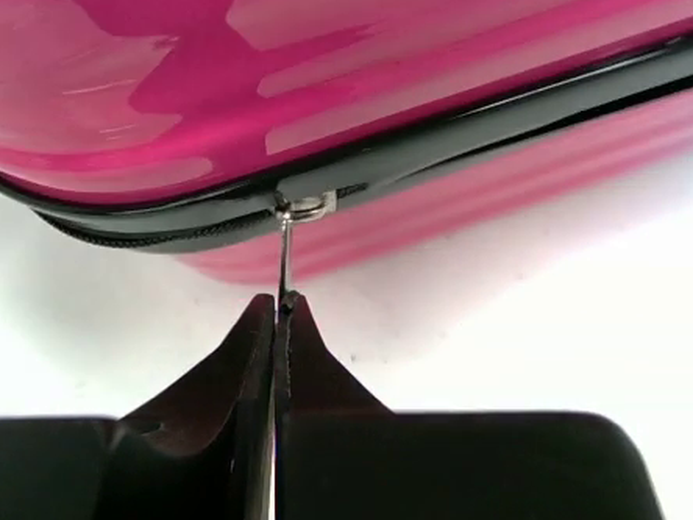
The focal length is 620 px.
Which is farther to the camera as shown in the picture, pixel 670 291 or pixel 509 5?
pixel 670 291

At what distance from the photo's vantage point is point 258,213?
147mm

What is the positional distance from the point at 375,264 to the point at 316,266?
0.97 inches

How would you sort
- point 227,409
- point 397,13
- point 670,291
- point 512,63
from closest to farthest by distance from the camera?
point 227,409, point 397,13, point 512,63, point 670,291

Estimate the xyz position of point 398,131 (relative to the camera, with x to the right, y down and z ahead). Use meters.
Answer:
(0.011, -0.028, 0.136)

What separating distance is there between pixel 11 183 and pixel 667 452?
22.4cm

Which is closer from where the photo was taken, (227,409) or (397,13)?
(227,409)

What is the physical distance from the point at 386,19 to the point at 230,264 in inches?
6.03

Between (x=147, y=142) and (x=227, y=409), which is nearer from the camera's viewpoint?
(x=227, y=409)

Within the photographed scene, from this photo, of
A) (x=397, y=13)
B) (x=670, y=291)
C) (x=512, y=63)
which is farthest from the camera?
(x=670, y=291)

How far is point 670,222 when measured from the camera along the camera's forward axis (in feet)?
0.796

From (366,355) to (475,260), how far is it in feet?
0.189

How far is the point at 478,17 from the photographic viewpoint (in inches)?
4.48

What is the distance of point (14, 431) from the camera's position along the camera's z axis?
3.3cm

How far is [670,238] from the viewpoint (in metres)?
0.241

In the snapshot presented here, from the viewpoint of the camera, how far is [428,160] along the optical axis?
0.475 feet

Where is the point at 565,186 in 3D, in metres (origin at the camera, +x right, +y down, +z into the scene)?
(0.086, -0.029, 0.249)

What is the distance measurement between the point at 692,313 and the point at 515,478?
0.233 metres

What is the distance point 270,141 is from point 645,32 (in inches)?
3.22

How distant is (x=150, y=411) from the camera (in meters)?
0.080

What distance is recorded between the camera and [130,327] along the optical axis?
0.265 metres

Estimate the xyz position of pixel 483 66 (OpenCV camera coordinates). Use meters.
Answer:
(0.028, -0.040, 0.127)

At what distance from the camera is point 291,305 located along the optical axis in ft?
0.442
